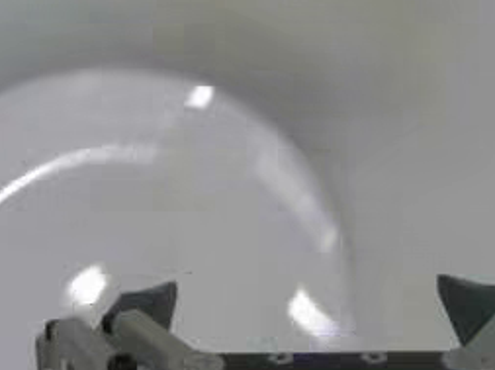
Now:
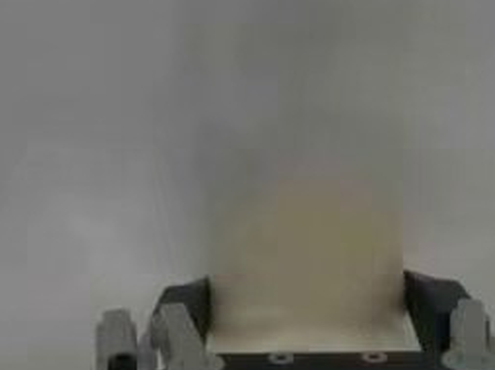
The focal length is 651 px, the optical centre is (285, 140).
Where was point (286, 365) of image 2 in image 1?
on the gripper
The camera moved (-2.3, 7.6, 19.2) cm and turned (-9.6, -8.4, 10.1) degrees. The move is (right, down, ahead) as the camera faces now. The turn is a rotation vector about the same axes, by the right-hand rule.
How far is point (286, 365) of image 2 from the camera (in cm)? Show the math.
Same point in image 1: it moves with the camera, so can't triangulate
Depth by eye ≈ 16.1 cm
